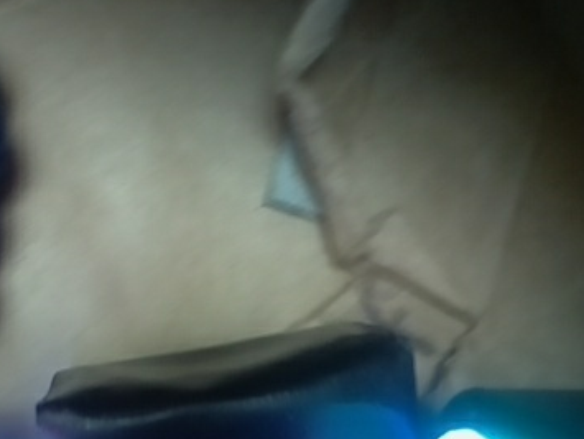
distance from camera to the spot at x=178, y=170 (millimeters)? 81 mm
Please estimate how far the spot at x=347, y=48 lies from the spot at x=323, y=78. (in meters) 0.006 m
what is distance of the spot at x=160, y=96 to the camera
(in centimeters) 8.1 cm
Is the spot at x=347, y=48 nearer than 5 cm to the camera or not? no
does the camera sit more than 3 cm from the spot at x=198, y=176 yes
